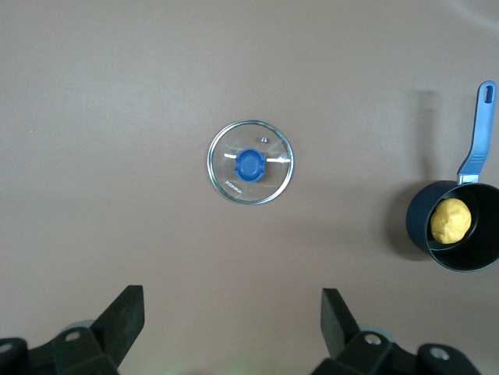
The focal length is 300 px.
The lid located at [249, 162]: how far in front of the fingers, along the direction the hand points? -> Approx. 40.8 centimetres.
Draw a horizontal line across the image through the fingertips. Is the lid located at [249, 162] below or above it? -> Above.
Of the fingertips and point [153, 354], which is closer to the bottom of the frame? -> Point [153, 354].
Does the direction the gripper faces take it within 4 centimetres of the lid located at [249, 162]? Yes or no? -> no
